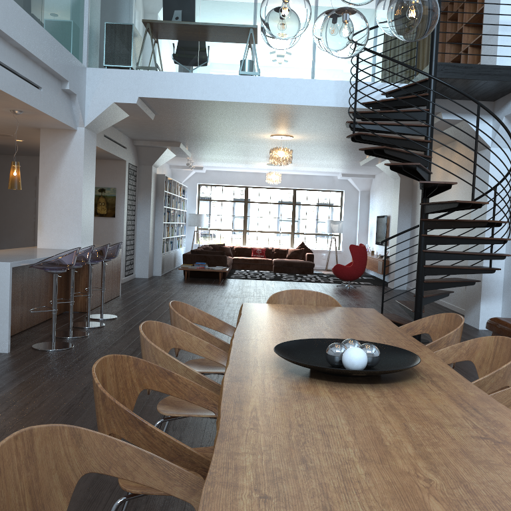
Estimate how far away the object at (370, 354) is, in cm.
239.3
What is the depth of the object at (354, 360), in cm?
231.6
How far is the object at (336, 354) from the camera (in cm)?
240.1
